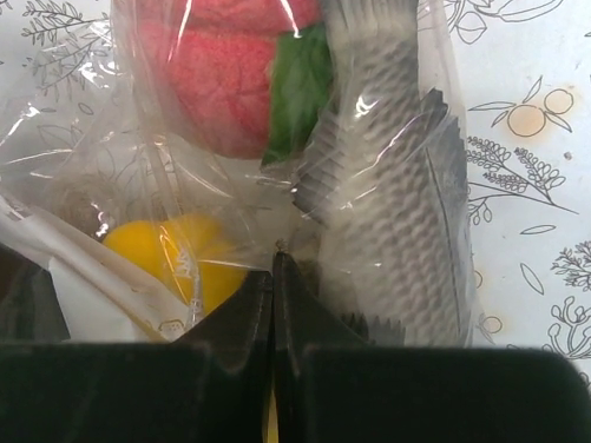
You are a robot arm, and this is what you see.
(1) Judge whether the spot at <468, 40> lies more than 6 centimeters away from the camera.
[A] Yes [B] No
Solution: A
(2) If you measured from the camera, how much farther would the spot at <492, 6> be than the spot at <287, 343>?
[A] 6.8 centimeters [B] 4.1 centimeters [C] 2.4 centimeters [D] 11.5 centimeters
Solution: A
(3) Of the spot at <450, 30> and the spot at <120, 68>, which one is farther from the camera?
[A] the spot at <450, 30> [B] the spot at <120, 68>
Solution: B
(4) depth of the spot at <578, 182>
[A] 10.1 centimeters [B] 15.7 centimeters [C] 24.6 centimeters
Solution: B
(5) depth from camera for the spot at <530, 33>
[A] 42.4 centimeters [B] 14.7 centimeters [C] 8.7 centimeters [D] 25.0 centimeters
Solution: B
